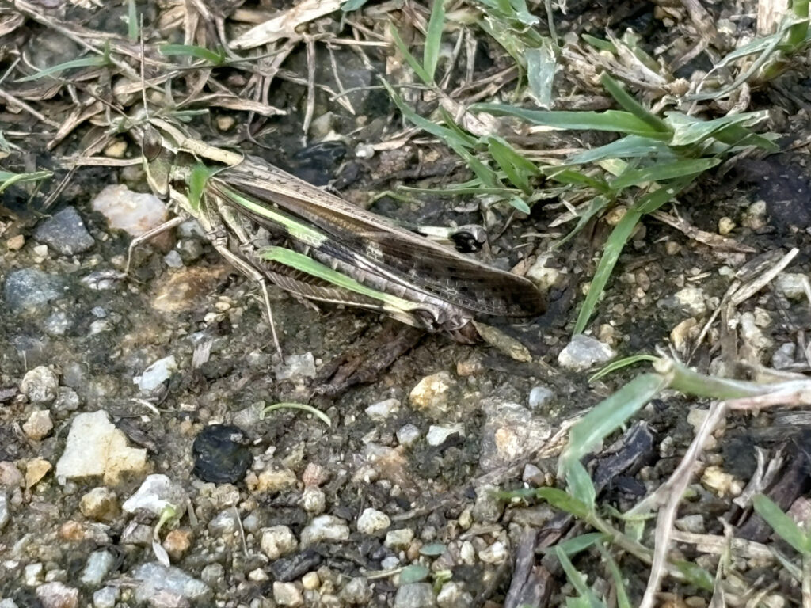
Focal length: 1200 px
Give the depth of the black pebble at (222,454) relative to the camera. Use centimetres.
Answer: around 11.2 centimetres
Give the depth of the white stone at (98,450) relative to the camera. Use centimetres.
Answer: around 11.1 centimetres
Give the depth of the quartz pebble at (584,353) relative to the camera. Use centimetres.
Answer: around 11.4 centimetres
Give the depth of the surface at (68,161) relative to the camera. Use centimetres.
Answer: around 13.8 centimetres
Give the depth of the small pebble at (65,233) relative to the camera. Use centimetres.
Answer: around 13.2 centimetres
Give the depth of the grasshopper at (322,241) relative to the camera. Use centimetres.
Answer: around 12.3 centimetres
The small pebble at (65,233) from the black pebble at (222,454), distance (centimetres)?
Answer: around 3.6 centimetres
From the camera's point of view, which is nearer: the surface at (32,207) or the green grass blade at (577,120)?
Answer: the green grass blade at (577,120)
